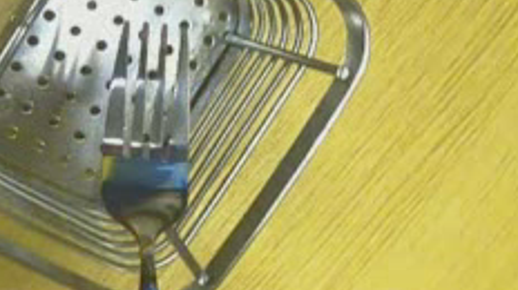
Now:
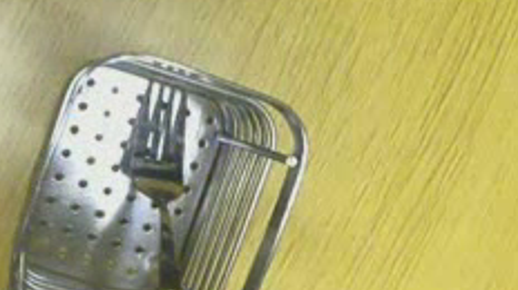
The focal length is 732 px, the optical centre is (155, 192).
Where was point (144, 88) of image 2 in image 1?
out of view
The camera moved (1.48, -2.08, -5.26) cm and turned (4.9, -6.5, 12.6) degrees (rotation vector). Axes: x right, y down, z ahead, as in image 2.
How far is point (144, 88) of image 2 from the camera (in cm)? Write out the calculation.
Same point in image 1: out of view, so can't triangulate
Estimated depth ≈ 30.7 cm
